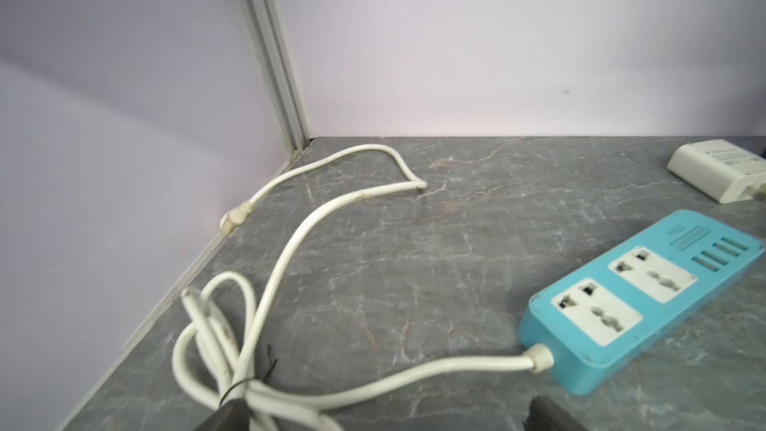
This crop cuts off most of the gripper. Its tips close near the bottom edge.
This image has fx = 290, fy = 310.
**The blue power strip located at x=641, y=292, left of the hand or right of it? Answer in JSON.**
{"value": "right"}

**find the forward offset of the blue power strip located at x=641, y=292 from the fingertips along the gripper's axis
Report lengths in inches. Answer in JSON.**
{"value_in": 3.2}

